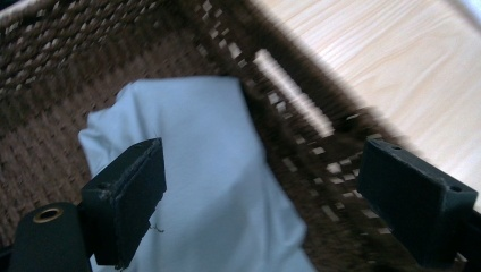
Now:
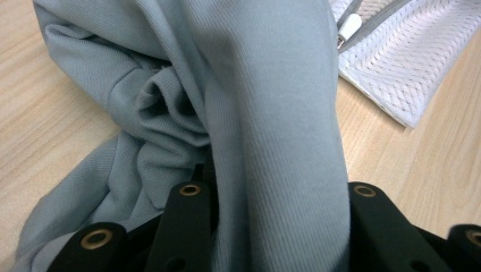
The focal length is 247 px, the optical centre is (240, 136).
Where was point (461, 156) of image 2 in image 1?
out of view
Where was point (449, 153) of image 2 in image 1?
out of view
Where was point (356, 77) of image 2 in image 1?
out of view
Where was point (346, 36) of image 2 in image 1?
out of view
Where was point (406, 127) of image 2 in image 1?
out of view
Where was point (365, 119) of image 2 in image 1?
out of view
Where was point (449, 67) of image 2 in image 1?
out of view
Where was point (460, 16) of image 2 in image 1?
out of view
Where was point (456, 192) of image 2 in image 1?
out of view
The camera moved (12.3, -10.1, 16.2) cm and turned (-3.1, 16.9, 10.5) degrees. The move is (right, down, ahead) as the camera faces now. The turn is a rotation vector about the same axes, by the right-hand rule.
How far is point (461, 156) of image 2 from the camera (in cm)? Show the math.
In image 1: out of view, so can't triangulate
Estimated depth ≈ 16.1 cm
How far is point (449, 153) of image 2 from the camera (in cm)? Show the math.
In image 1: out of view, so can't triangulate
Estimated depth ≈ 16.0 cm
